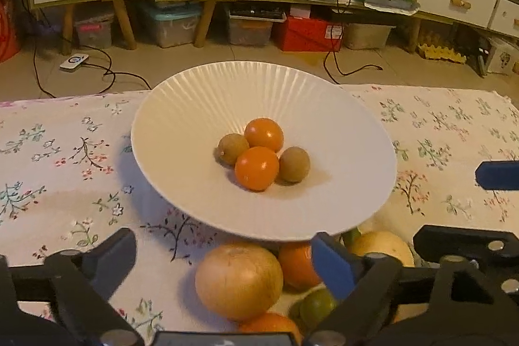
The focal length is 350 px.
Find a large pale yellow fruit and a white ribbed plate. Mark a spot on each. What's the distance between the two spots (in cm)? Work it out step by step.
Large pale yellow fruit: pixel (238, 280), depth ≈ 18.0 cm
White ribbed plate: pixel (186, 95), depth ≈ 31.0 cm
Difference across the image ≈ 12.6 cm
Depth difference = 31.0 − 18.0 = 13.0 cm
Distance = √(difference across the image² + depth difference²) = √(12.6² + 13.0²) = 18.1 cm
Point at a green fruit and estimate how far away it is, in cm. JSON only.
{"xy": [317, 306], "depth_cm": 18.8}
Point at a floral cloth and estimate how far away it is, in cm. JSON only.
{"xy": [35, 172], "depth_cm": 26.7}
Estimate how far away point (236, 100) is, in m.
0.330
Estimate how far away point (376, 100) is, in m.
0.388
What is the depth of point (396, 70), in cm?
114.8
